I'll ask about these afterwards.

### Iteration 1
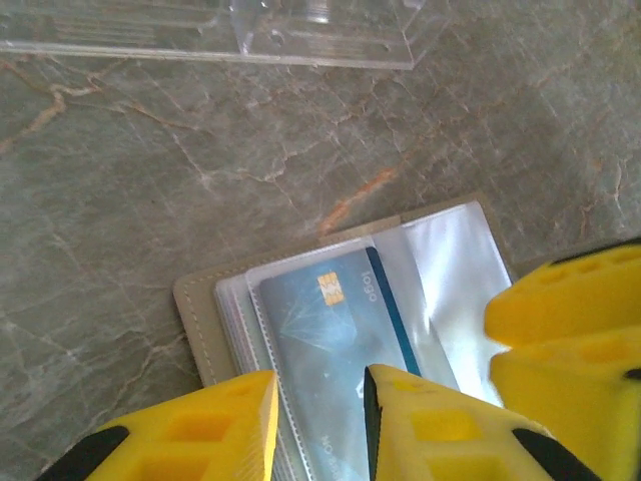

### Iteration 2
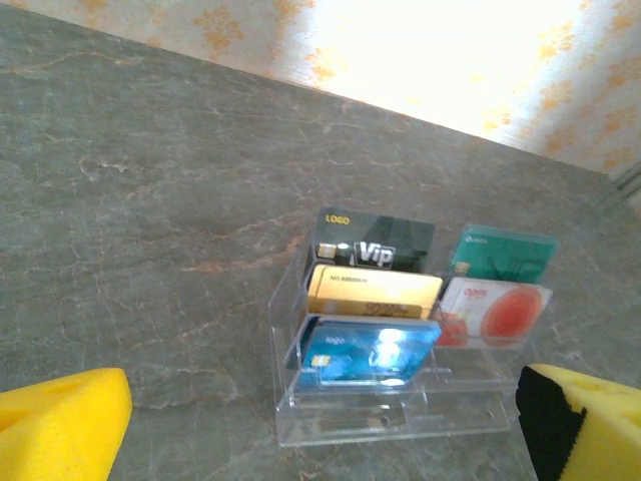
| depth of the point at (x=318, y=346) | 23.5 centimeters |
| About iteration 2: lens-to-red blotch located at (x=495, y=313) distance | 28.5 centimeters |
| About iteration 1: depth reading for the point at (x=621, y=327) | 13.6 centimeters |
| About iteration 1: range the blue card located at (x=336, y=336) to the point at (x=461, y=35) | 20.7 centimeters |
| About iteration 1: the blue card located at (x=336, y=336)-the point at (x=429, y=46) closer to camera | the blue card located at (x=336, y=336) |
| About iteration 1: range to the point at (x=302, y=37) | 18.0 centimeters |
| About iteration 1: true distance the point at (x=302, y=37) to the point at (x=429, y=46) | 8.3 centimeters |
